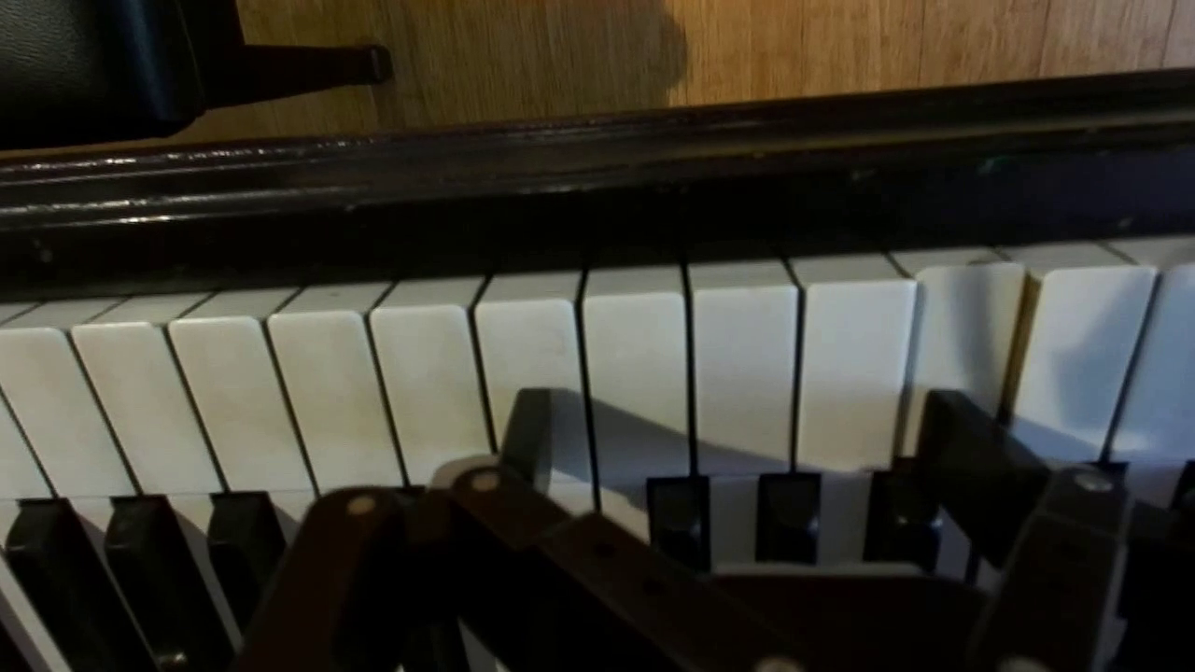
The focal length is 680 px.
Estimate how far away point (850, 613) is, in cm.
8.8
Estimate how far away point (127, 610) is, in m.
0.193
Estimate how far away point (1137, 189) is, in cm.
15.0
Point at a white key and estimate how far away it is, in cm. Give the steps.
Position in the image: (421, 314)
Opposite edges: (385, 384), (479, 379)
Size in pixels = √((479 − 385)² + (384 − 379)²) = 94 px
True size ≈ 2.2 cm
Depth = focal length × true size / size in pixels = 680 × 2.2 / 94 = 15.9 cm
